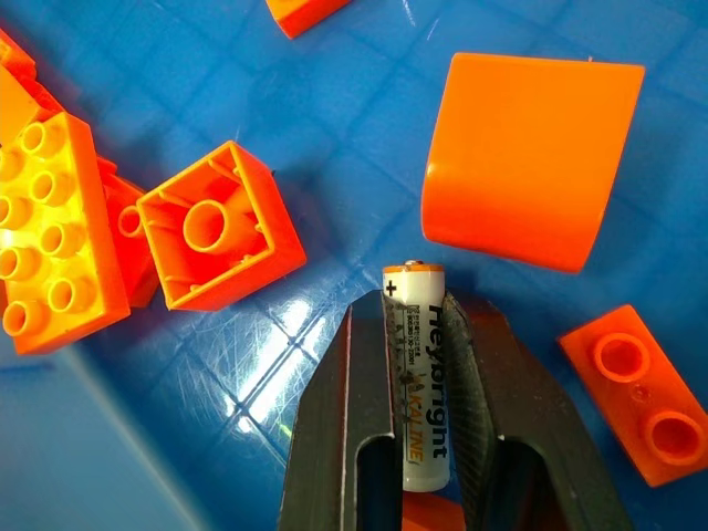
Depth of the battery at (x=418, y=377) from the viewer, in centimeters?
~9.0 centimeters
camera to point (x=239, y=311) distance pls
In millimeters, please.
~120 millimeters
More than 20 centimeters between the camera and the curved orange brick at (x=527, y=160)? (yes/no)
no
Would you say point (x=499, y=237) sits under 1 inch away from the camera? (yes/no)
no
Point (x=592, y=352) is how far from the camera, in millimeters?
~87 millimeters
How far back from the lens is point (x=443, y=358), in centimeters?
~9.0 centimeters
